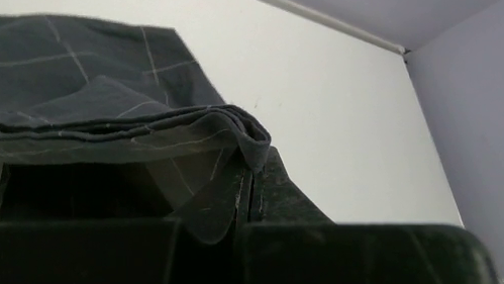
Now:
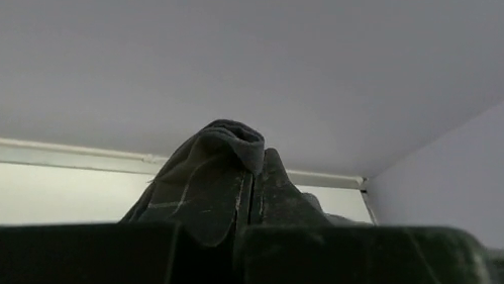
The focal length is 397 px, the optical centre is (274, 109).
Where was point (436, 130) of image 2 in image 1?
out of view
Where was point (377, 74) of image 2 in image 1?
out of view
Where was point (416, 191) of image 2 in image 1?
[461, 59]
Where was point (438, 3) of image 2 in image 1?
out of view
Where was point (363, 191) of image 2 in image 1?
[405, 61]
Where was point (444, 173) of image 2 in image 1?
[495, 39]
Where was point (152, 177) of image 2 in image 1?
out of view
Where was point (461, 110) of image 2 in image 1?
out of view
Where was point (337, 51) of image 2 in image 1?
out of view
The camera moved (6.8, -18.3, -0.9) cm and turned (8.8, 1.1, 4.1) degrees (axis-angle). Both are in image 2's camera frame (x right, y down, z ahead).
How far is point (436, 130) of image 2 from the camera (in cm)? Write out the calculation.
Same point in image 1: out of view, so can't triangulate
Depth ≈ 80.8 cm
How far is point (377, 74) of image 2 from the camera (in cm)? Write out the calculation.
Same point in image 1: out of view, so can't triangulate
Depth ≈ 58.5 cm
